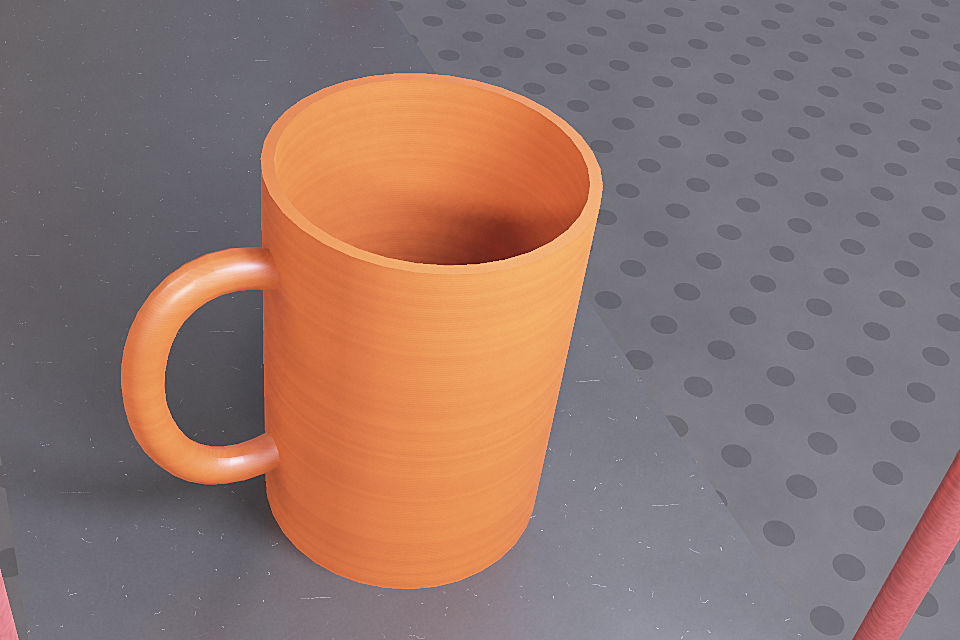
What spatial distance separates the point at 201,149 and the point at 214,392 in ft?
0.428

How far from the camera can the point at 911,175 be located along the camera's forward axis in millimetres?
1043

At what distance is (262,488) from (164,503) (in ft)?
0.090

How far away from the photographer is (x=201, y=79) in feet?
1.647

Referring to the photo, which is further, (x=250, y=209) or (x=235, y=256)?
(x=250, y=209)

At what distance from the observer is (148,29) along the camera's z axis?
0.527 metres

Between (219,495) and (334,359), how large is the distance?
0.089m

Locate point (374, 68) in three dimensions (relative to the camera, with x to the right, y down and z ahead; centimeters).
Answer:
(-4.6, -10.9, 52.3)

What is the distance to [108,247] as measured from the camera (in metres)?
0.418

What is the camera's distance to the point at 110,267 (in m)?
0.410

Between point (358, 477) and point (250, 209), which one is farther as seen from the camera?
point (250, 209)

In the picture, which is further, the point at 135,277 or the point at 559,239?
the point at 135,277

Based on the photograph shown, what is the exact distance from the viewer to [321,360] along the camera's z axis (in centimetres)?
27.9

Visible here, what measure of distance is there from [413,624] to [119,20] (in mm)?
329

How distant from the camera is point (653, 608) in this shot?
1.089 ft

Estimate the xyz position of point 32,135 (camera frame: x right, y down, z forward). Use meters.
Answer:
(-0.171, -0.070, 0.461)

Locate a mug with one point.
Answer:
(393, 346)

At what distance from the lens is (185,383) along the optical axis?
375mm
